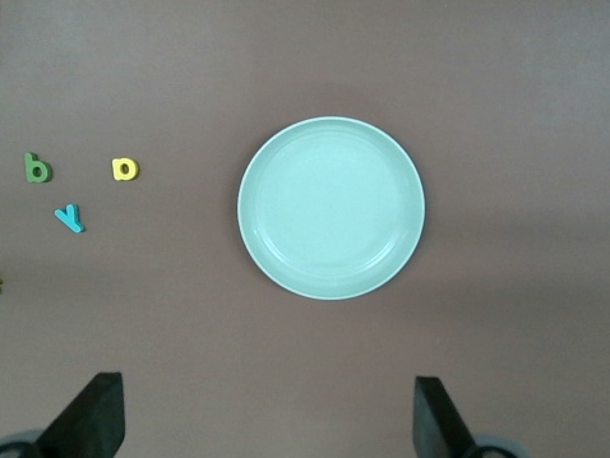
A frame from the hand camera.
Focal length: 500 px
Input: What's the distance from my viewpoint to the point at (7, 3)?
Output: 50.6 cm
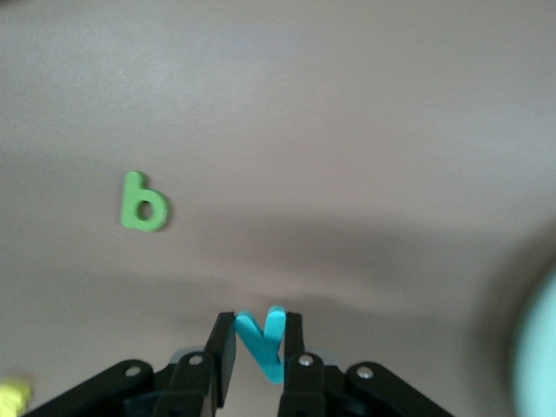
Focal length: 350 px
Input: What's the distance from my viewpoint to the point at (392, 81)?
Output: 19.4 cm
